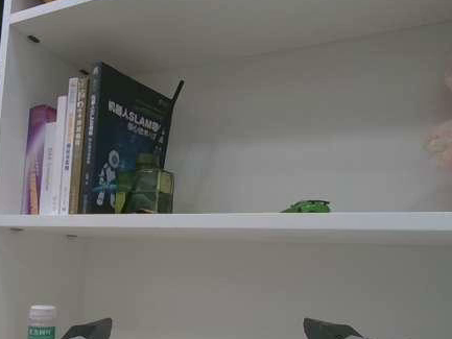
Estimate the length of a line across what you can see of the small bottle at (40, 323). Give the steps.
Actual size ≈ 3.9 cm
Endpoints: (28, 323), (54, 324)
Size in the image = √((54 − 28)² + (324 − 323)²) = 26 px
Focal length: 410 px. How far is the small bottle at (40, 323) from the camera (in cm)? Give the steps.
Depth = focal length × actual size / size in the image = 410 × 3.9 / 26 = 61.5 cm
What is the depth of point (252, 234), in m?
0.56
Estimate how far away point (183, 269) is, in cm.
77.3
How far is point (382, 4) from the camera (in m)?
0.58
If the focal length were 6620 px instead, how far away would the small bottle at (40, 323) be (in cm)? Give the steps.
Depth = focal length × actual size / size in the image = 6620 × 3.9 / 26 = 993.0 cm
